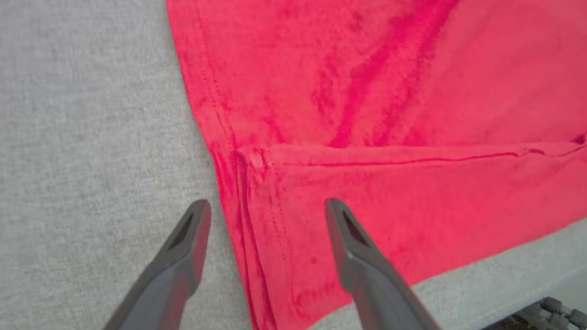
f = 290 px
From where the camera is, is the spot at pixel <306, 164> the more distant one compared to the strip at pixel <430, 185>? No
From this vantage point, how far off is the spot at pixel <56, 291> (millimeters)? 124 millimeters
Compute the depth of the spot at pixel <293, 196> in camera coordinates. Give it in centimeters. 14.9 centimeters
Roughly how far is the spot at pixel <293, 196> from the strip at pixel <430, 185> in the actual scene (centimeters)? 8.2 centimeters
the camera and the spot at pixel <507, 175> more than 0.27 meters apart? No
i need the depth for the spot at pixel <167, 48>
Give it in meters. 0.157 meters
